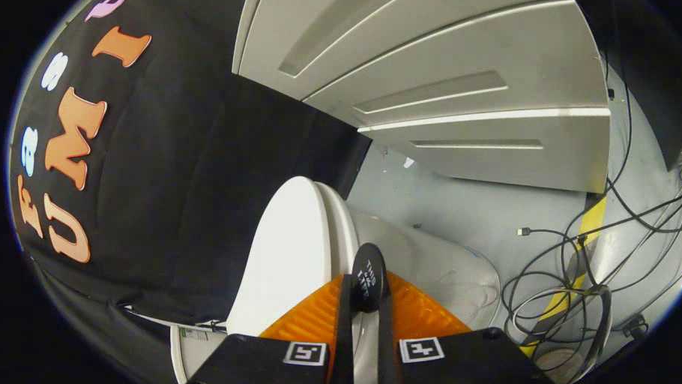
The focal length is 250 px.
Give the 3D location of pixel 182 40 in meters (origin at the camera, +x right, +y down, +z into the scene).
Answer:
(-0.608, -0.609, 0.582)

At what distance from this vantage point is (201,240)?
36.33 inches

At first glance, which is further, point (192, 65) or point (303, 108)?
point (303, 108)

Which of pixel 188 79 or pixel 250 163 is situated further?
pixel 250 163

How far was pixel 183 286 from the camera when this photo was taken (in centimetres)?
93.4

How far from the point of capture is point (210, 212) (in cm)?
90.4

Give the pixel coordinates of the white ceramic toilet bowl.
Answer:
[447, 265]

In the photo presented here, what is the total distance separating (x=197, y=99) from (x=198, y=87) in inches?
2.01

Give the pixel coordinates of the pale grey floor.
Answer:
(477, 214)

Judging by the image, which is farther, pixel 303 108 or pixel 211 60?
pixel 303 108

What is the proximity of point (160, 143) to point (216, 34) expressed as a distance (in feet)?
1.65

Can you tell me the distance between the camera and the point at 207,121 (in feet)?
2.53

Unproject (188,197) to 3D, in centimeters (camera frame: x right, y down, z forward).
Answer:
(-60.0, 3.4, 83.3)

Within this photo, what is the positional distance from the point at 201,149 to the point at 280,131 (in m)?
0.33

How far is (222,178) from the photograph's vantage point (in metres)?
0.88

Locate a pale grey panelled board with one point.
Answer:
(447,49)

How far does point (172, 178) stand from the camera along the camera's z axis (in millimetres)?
773

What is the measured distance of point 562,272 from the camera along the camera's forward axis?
0.876 ft

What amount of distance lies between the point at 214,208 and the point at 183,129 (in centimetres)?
38.0

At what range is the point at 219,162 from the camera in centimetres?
85.5

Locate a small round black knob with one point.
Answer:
(369, 275)

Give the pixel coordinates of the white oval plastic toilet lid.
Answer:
(285, 258)
